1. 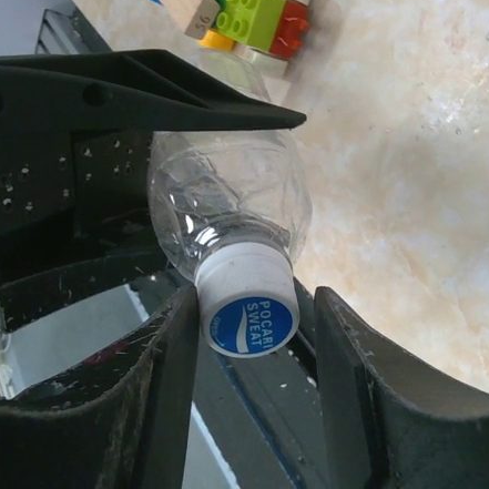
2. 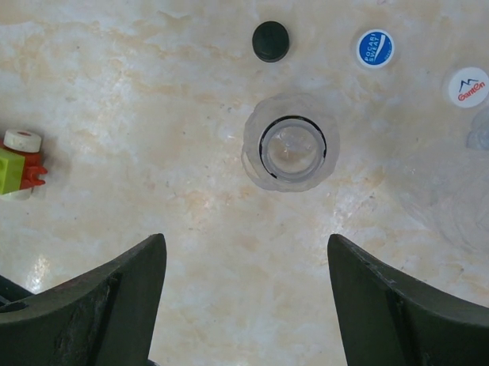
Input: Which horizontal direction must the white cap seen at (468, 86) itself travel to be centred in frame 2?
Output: Left
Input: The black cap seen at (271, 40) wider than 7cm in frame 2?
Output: No
